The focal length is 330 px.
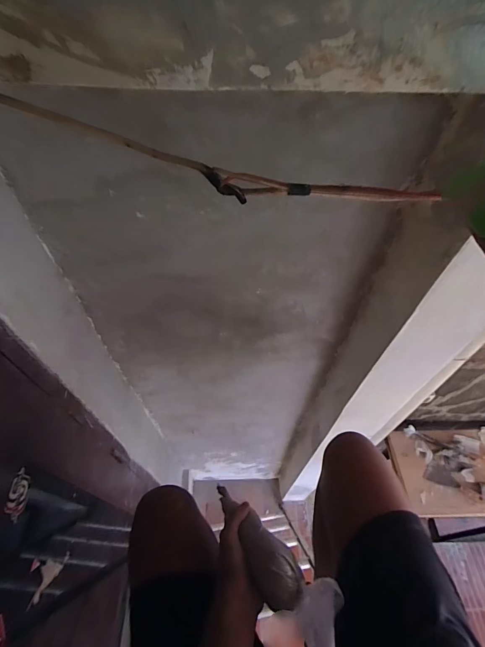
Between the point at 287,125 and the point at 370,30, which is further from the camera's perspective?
the point at 287,125

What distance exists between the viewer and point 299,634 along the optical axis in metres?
0.693

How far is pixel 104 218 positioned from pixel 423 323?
24.26 inches

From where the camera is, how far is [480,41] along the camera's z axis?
274 millimetres

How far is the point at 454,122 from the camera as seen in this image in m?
0.462

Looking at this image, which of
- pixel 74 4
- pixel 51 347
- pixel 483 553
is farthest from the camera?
pixel 483 553

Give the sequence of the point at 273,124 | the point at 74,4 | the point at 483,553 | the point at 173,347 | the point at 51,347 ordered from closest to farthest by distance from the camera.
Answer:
the point at 74,4
the point at 273,124
the point at 51,347
the point at 173,347
the point at 483,553

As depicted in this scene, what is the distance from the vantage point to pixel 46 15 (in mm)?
253

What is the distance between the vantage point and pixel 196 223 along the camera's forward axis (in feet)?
1.968

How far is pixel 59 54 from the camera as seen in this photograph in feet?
0.891

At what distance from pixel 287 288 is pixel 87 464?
624mm

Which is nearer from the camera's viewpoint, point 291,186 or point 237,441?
point 291,186

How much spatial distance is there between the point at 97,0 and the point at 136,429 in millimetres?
1167

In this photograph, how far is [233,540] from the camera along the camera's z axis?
1.424 feet

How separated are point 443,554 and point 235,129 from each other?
2.751 meters

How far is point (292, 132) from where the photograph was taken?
1.534 ft

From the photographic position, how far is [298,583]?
426 millimetres

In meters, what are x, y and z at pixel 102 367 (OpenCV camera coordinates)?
(-0.358, 0.113, 0.845)

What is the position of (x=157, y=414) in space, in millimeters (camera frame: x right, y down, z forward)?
(-349, 373, 1352)

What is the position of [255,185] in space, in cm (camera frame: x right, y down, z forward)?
(1.3, -13.7, 32.7)

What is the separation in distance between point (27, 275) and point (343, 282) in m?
0.622

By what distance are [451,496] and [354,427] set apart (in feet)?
1.644

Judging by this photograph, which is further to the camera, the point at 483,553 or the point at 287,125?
the point at 483,553
